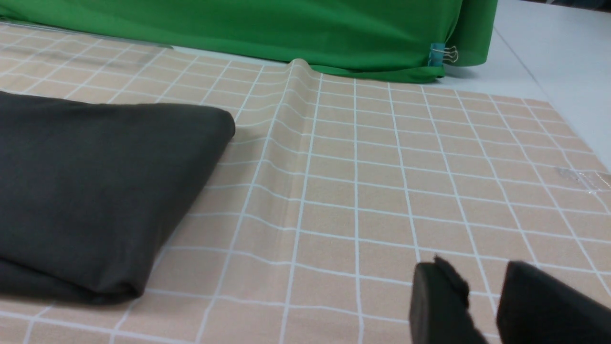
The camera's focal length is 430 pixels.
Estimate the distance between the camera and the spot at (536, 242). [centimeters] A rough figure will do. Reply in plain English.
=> Along the camera's viewing axis, the spot at (536, 242) is 37 cm out.
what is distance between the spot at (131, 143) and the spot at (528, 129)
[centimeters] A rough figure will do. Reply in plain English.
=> The straight-line distance between the spot at (131, 143) and the spot at (528, 129) is 46 cm.
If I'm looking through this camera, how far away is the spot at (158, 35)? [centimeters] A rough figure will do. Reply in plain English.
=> The spot at (158, 35) sits 65 cm from the camera.
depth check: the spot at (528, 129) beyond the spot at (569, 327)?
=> yes
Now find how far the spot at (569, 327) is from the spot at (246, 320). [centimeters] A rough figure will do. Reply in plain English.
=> The 3D distance between the spot at (246, 320) and the spot at (569, 327) comes to 22 cm.
